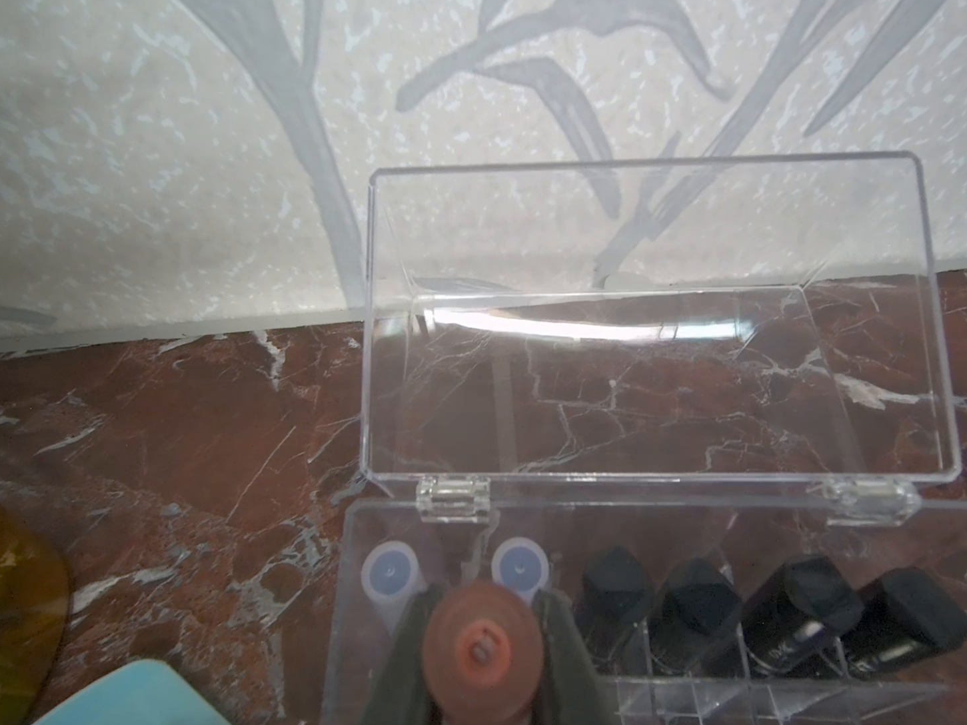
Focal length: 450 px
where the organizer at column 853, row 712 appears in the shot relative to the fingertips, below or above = below
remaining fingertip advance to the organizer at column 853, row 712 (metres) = 0.033
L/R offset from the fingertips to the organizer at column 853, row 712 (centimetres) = 14.0 to the right
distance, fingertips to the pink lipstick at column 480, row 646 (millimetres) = 31
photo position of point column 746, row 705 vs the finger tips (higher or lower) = lower
